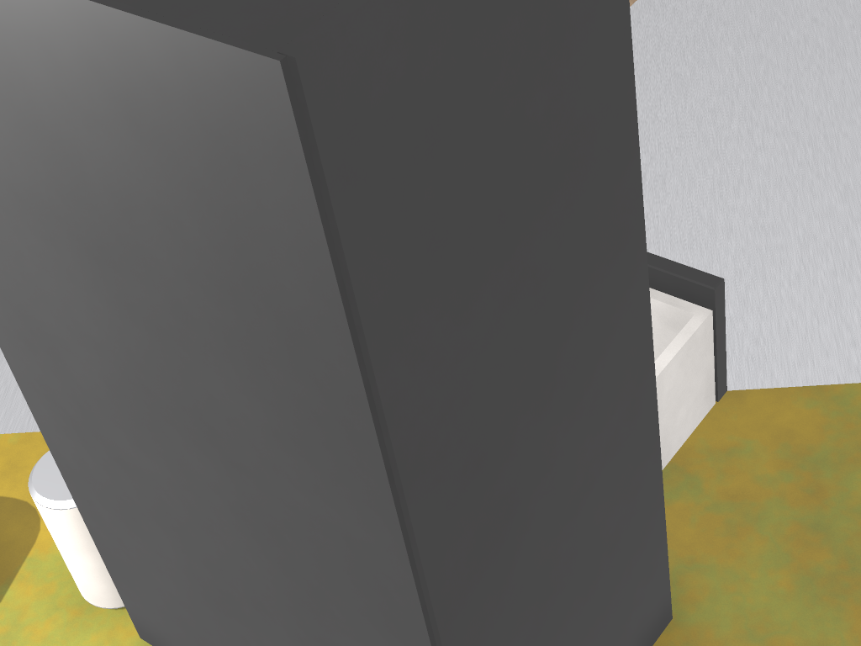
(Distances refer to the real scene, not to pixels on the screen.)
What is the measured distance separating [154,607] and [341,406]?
0.41 meters

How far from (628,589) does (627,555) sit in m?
0.03

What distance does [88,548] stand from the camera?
1.04 meters

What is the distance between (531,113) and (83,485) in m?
0.43

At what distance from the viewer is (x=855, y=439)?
110.6 centimetres

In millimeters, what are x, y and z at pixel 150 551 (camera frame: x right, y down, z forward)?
(-177, 144, 938)

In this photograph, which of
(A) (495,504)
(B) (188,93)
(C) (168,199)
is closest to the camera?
(B) (188,93)

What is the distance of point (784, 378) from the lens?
2188 millimetres

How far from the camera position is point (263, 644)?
0.91 meters

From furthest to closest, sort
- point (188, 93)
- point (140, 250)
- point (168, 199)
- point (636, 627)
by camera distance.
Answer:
1. point (636, 627)
2. point (140, 250)
3. point (168, 199)
4. point (188, 93)

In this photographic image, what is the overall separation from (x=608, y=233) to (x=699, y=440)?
0.42 m

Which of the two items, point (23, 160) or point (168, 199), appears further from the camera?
point (23, 160)

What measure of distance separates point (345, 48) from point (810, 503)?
0.65 meters

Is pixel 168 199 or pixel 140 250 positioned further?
pixel 140 250

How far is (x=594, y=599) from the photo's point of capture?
0.89 metres

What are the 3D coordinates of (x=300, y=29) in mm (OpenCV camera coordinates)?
(-47, -105, 533)

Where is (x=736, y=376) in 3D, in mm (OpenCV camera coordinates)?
(454, 79, 2207)

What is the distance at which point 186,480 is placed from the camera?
2.702 feet

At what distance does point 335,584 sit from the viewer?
78.3 centimetres

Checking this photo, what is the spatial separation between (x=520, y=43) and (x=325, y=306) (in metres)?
0.14

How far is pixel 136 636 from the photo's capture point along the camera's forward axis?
3.523 ft

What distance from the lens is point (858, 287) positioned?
230.6 centimetres

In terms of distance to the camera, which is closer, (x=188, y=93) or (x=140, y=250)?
(x=188, y=93)
